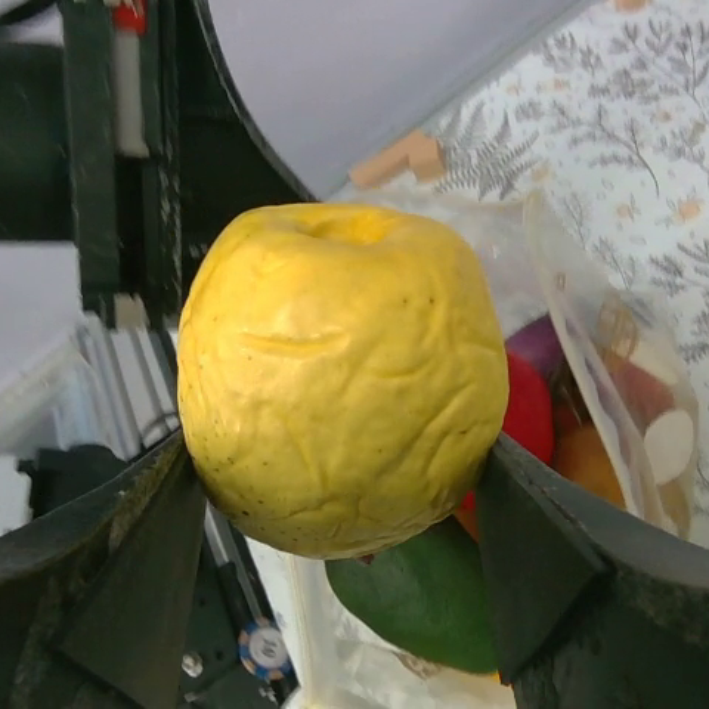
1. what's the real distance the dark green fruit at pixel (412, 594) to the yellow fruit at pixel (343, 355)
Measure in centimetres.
approx. 16.6 cm
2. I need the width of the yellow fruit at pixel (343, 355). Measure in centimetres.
approx. 6.0 cm
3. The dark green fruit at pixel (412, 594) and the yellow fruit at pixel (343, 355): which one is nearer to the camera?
the yellow fruit
